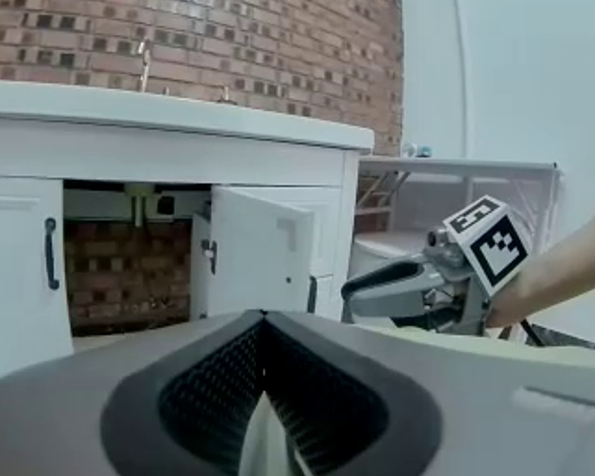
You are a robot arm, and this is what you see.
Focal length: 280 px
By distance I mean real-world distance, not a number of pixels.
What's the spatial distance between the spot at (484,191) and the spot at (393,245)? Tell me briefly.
About 556 millimeters, straight-line.

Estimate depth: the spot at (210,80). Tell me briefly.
Close to 853 millimeters.

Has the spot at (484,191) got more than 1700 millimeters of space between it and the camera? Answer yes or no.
no

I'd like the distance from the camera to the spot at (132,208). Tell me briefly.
Close to 647 millimeters.

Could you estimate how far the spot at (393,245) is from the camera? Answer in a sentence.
Its depth is about 1070 millimeters.

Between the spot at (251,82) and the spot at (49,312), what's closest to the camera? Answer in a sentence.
The spot at (49,312) is closer to the camera.

